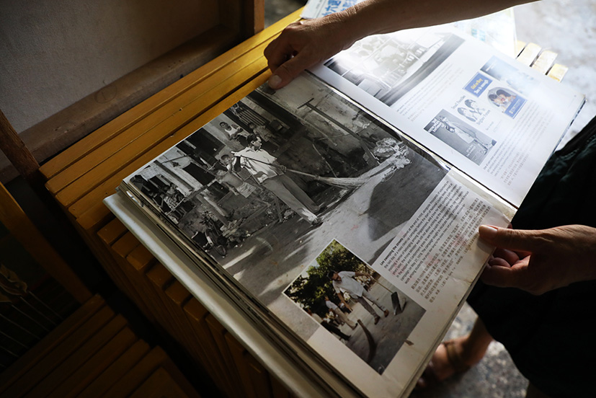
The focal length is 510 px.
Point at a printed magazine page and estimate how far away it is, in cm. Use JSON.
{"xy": [459, 102], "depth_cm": 60.5}
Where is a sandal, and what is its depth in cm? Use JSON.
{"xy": [432, 369], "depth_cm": 89.3}
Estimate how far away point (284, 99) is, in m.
0.583
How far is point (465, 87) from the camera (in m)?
0.618
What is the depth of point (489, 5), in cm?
58.1
